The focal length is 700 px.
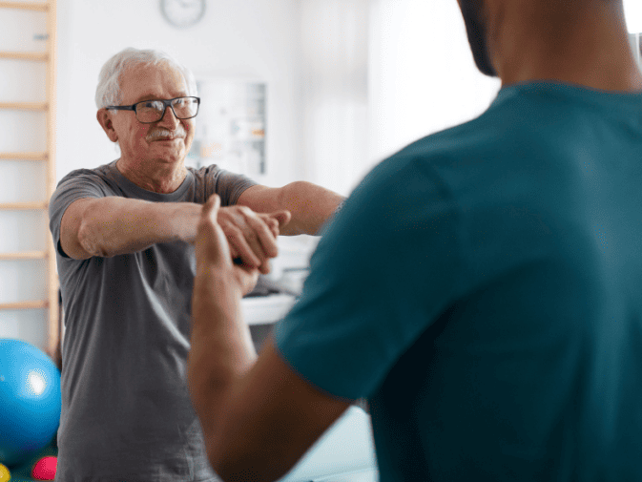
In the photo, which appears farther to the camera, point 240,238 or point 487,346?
point 240,238

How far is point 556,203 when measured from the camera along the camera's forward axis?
519 millimetres

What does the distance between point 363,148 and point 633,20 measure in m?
1.91

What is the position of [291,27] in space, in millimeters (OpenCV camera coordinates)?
(-225, -1607, 5267)

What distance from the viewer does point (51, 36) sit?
13.7ft

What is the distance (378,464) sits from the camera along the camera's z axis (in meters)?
0.64

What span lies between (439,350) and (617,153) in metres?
0.20

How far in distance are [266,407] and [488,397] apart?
170 millimetres

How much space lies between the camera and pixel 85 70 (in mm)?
4523

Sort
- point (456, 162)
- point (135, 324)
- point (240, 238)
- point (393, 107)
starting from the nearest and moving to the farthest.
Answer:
1. point (456, 162)
2. point (240, 238)
3. point (135, 324)
4. point (393, 107)

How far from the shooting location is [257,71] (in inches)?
202

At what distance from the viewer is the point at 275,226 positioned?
1050 mm

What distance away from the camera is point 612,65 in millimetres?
606

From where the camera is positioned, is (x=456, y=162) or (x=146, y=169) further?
(x=146, y=169)

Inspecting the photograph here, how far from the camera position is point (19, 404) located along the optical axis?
335 cm

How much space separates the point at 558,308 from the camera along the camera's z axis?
526 mm

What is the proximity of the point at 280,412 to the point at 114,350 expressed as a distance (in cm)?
95

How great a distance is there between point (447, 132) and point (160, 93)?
3.55 feet

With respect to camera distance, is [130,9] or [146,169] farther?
[130,9]

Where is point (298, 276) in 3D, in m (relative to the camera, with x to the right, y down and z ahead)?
(-0.15, 0.22, 4.48)

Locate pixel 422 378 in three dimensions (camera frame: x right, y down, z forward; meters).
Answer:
(0.08, 0.11, 0.59)

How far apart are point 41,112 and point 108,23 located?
0.77 metres

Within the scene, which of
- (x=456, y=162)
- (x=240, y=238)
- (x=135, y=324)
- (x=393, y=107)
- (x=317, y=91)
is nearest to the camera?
(x=456, y=162)
